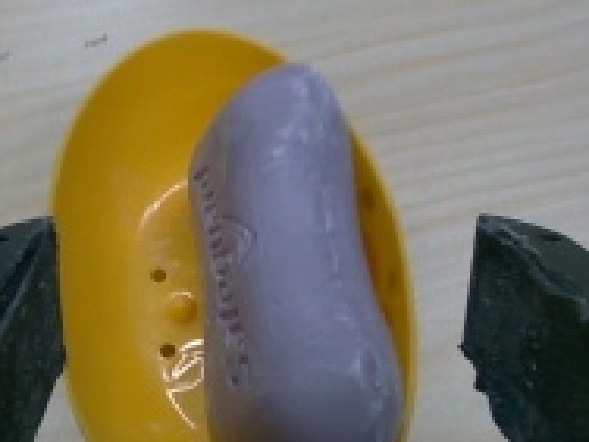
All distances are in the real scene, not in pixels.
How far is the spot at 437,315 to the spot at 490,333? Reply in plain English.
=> Measured in 3D, the distance from the spot at 437,315 to the spot at 490,333 is 10.6 centimetres.
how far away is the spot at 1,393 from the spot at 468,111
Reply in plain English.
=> Going straight from the spot at 468,111 to the spot at 1,393 covers 20.3 centimetres.
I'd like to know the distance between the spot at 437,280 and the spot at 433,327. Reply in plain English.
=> A string stretched from the spot at 437,280 to the spot at 433,327 would measure 1.5 centimetres.
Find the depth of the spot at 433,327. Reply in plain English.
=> The camera's distance to the spot at 433,327 comes out to 20.8 centimetres.
